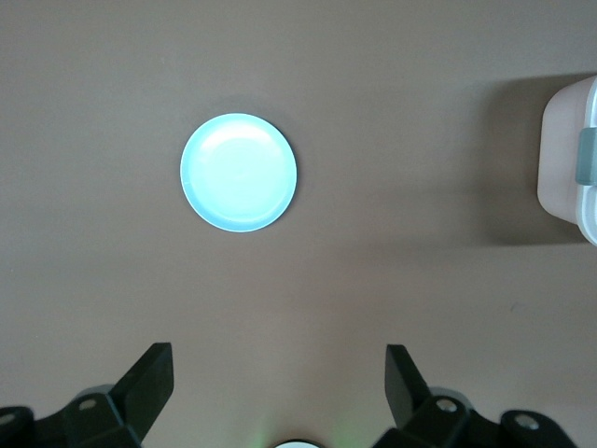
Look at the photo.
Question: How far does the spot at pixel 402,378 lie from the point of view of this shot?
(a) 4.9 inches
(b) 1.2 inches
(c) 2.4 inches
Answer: (a)

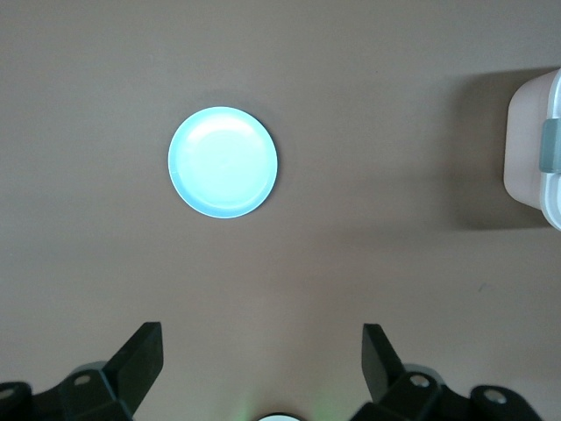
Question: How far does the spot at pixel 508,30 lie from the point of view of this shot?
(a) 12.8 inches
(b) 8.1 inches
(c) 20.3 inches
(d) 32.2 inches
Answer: (c)

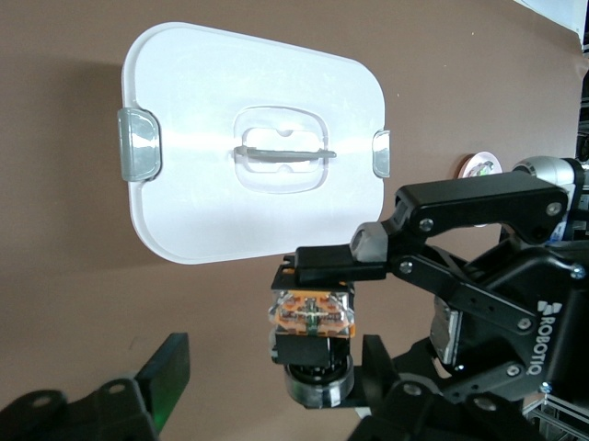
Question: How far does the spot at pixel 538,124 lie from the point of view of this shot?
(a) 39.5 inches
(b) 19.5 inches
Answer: (a)

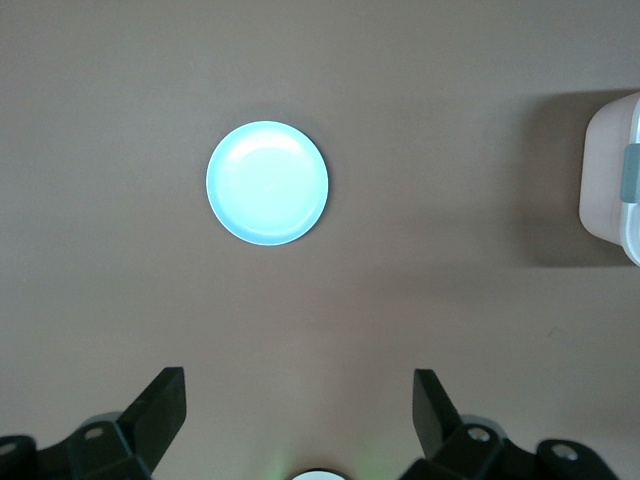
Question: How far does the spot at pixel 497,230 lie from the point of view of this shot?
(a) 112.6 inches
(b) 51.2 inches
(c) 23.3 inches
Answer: (c)

